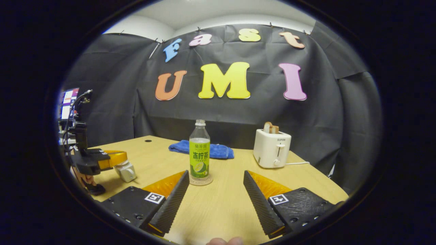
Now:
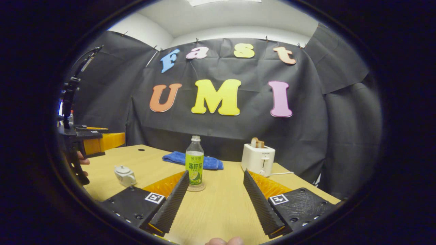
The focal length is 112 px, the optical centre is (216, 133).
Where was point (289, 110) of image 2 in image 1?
[303, 93]
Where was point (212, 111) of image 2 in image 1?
[220, 95]
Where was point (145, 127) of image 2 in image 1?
[152, 116]
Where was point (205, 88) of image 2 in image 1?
[212, 72]
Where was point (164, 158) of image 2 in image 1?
[170, 147]
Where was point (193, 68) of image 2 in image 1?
[198, 54]
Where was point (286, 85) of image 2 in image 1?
[297, 67]
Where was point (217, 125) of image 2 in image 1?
[227, 110]
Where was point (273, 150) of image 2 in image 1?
[289, 136]
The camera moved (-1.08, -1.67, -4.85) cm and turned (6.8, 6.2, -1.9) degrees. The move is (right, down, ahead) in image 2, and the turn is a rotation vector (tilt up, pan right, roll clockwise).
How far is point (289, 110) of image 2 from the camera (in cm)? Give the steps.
Match in image 1: (303, 93)
Lens distortion: too large to triangulate
Depth by eye ≈ 62.2 cm
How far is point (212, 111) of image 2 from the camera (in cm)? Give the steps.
Match in image 1: (220, 95)
Lens distortion: too large to triangulate
Depth by eye ≈ 74.2 cm
